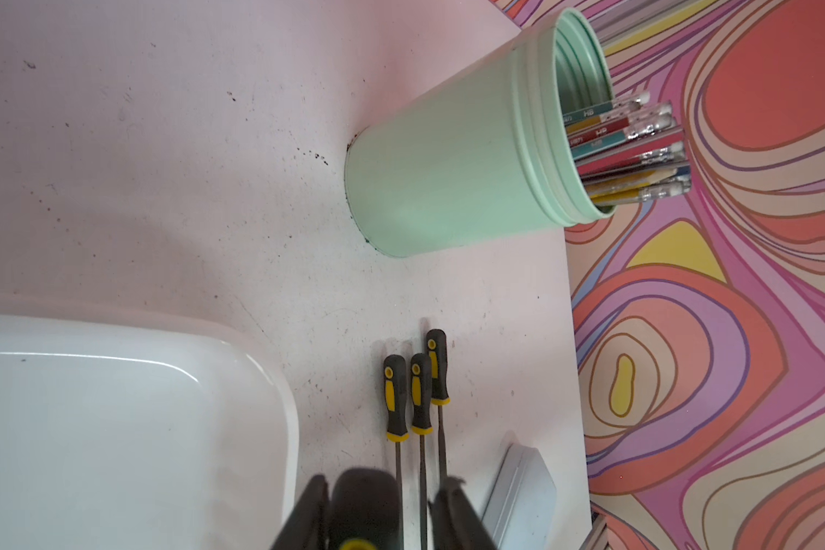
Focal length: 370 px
fingertips to the black-and-yellow handle at (359, 523) under 50 mm?
yes
